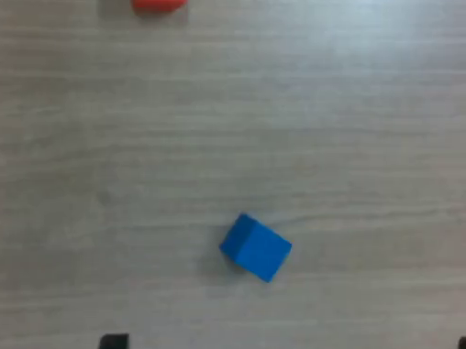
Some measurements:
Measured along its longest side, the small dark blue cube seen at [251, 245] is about 35 millimetres.
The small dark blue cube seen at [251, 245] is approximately 25 millimetres in width.
